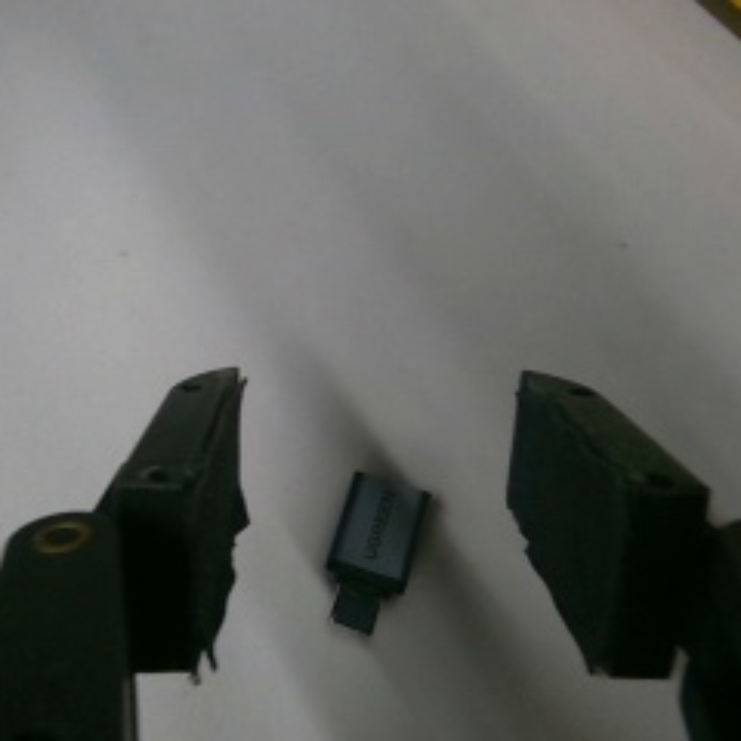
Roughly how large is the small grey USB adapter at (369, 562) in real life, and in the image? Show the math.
Real size ≈ 2.6 cm
Edge pixels: (350, 626), (394, 481)
Size in the image = √((394 − 350)² + (626 − 481)²) = 152 px
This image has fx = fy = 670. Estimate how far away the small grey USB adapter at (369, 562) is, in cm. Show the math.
Distance from the camera = focal length × real size / size in the image = 670 × 2.6 / 152 = 11.5 cm
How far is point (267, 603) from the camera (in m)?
0.12
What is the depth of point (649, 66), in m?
0.15
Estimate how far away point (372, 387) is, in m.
0.13
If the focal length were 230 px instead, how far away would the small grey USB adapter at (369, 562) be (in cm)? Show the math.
Distance from the camera = focal length × real size / size in the image = 230 × 2.6 / 152 = 3.9 cm
